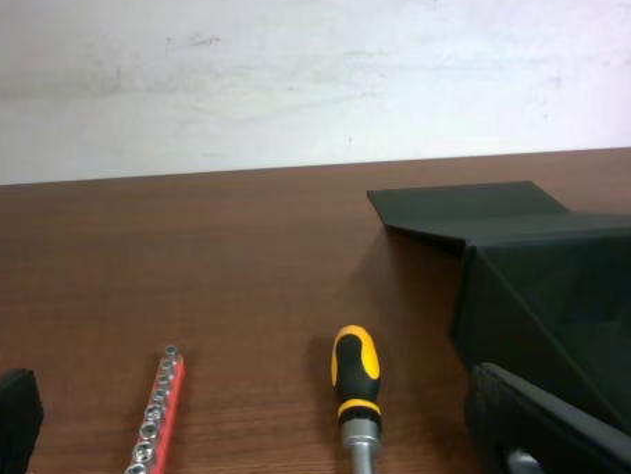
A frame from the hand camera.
Input: Going left to right through the image, is the screwdriver @ (355,355) the first of the screwdriver @ (355,355) and the socket strip @ (157,428) you would count?
Output: no
Input: A gripper sweeps horizontally across the image from the left edge to the right edge. Which does it pass first, the socket strip @ (157,428) or the screwdriver @ (355,355)?
Output: the socket strip
